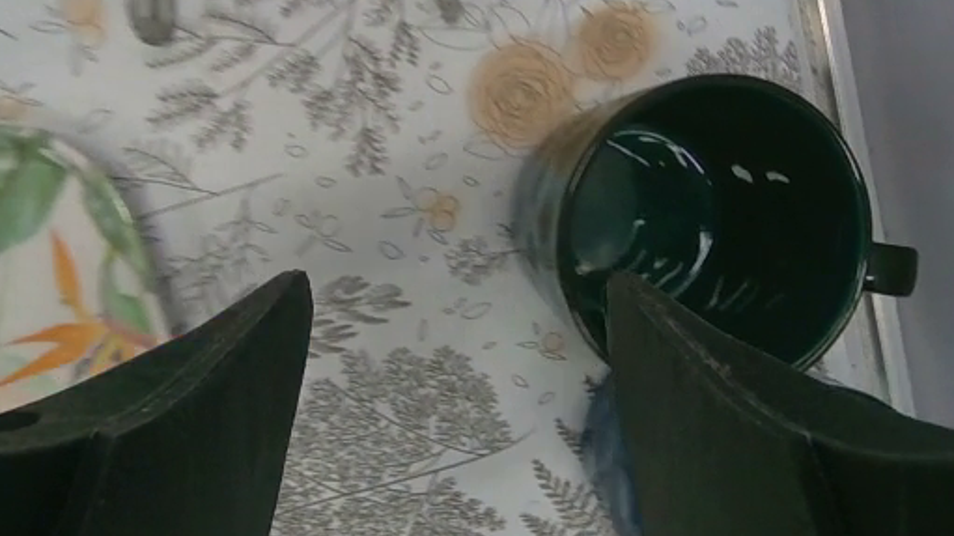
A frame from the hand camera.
the dark green mug located at (710, 185) depth	26.7 cm
fingertip plane to the tray located at (8, 273)	5.5 cm
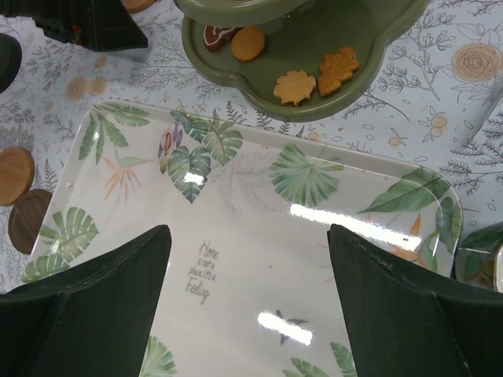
the dark brown round coaster located at (30, 207) depth	42.5 cm
fingertip plane to the round brown biscuit located at (248, 42)	28.0 cm
